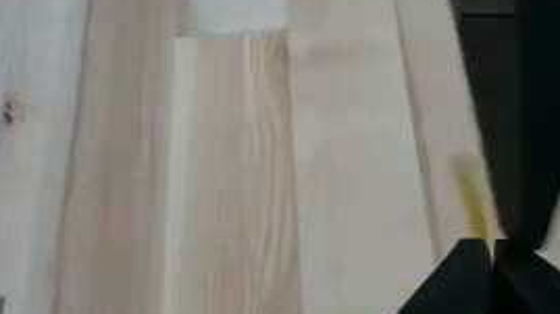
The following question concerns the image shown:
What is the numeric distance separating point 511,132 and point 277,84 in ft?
0.586

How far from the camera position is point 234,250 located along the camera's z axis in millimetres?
233

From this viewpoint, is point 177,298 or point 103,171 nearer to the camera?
point 177,298

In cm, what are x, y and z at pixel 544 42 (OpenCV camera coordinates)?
(3.4, -1.5, 8.3)

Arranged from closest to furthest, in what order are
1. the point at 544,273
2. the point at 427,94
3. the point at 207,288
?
1. the point at 544,273
2. the point at 207,288
3. the point at 427,94

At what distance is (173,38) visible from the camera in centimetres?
28.2

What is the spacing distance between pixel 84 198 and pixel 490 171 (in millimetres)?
181

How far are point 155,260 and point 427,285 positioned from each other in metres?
0.162

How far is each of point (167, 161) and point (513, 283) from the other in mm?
185

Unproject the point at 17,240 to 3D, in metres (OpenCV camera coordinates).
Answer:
(-0.084, 0.028, 0.248)

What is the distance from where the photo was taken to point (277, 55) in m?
0.271

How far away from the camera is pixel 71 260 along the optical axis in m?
0.241

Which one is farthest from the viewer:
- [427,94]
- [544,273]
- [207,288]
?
[427,94]

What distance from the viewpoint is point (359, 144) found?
0.246 metres

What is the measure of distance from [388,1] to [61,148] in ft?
0.446

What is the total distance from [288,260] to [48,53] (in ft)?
0.430

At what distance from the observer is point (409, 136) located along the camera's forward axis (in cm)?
24.4

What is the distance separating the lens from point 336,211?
23.4 centimetres

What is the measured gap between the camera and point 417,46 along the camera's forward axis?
0.264m

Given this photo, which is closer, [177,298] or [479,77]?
[479,77]

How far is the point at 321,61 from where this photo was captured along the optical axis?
267mm

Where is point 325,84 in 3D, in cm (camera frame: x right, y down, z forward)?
(1.8, -2.8, 26.1)

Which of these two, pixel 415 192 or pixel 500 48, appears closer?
pixel 500 48
